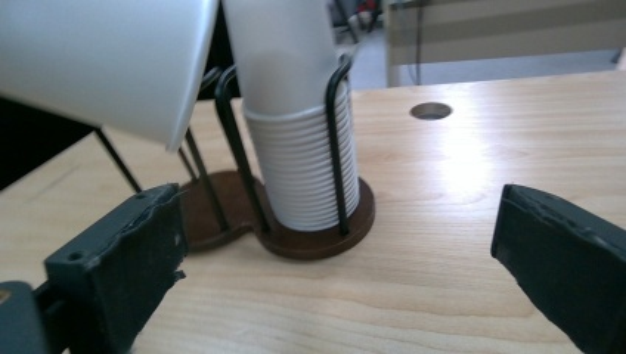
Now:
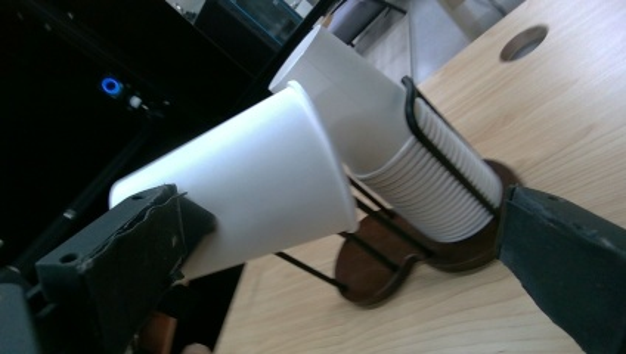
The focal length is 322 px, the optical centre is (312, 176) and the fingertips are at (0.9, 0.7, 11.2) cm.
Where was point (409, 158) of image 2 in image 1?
[307, 125]
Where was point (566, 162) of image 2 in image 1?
[411, 211]
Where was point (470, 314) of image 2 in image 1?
[270, 297]
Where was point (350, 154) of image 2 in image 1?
[255, 84]
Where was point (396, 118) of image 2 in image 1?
[318, 81]
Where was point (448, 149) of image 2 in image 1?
[343, 140]
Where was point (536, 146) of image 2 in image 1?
[398, 188]
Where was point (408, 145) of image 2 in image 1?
[314, 111]
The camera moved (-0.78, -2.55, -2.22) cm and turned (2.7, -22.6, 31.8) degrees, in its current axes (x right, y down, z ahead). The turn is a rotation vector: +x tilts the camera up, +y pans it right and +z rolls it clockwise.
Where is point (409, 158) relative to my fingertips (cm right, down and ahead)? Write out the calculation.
Same point in image 1: (307, 125)
Lens distortion: small
Without the rotation = (307, 125) rotated by (-2.7, 22.6, -31.8) degrees = (408, 112)
Shift in y = 112 - 158 = -46 px
Pixels from centre = 112 - 176 = -64 px
Depth = (focal length × move down - pixels from centre × move ahead) / shift = (322 × (-2.55) - (-64) × (-2.22)) / (-46) = (-821.1 - 142.08) / (-46) = -963.18 / (-46) = 20.9 cm
Right of the camera = (x - centre x) × depth / focal length = (409 - 312) × 20.9 / 322 = 6.3 cm
Down from the camera = (y - centre y) × depth / focal length = (158 - 176) × 20.9 / 322 = -1.2 cm
Offset = (right, down, depth) - fingertips = (6.3, -1.2, 20.9) - (0.9, 0.7, 11.2) = (5.4, -1.9, 9.7) cm
Between the fingers? no
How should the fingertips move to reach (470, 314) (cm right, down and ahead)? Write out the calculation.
Same point in image 1: (270, 297)
Lens distortion: small, but there's too little parallax to triangulate reliably
Estimated depth ≈ 22.7 cm
Right of the camera ≈ 11.3 cm
Down from the camera ≈ 9.9 cm
Offset = (right, down, depth) - fingertips = (11.3, 9.9, 22.7) - (0.9, 0.7, 11.2) = (10.4, 9.2, 11.5) cm
Between the fingers? no
